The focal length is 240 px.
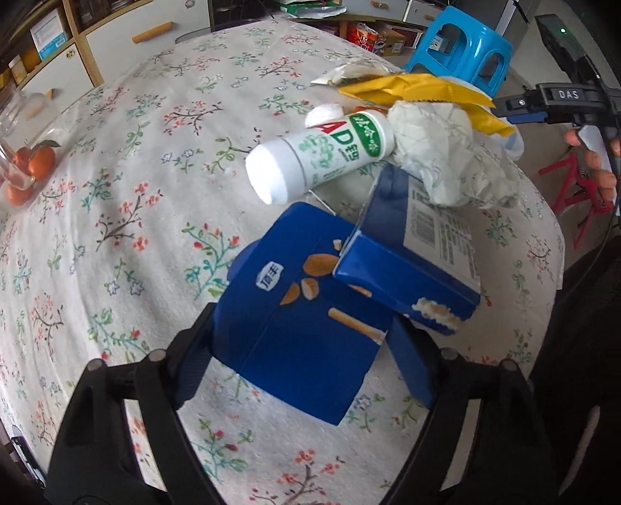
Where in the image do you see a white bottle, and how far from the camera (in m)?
(318,155), 0.120 m

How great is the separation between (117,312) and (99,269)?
0.03 m

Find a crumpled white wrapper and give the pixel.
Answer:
[446,155]

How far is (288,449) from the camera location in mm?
90

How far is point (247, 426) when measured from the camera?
0.09 metres

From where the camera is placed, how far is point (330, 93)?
0.20 metres

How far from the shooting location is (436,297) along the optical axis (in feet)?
0.27

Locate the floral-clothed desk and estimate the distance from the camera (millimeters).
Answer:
(155, 175), 146 millimeters

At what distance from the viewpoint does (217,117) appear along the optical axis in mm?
172

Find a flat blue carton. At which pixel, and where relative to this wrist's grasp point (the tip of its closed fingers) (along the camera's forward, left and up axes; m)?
[298,311], offset (-0.035, 0.001, 0.007)

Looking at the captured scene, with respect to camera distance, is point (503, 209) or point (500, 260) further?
point (503, 209)

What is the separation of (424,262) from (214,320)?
88 millimetres

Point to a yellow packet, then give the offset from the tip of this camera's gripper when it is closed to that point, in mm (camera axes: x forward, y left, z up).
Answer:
(419, 93), offset (-30, -65, 117)

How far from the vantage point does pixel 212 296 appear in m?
0.12

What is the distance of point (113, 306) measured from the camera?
0.11 metres

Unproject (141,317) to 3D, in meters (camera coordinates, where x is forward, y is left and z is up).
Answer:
(0.108, 0.091, -0.041)

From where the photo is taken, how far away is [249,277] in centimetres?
10.1

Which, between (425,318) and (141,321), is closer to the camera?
(425,318)

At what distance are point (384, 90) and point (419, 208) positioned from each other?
86mm

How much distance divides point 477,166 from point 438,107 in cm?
3.7

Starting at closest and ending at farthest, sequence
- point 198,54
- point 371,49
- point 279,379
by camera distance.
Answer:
point 279,379 < point 198,54 < point 371,49

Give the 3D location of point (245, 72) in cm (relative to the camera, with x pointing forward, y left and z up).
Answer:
(20.2, 6.0, 18.3)
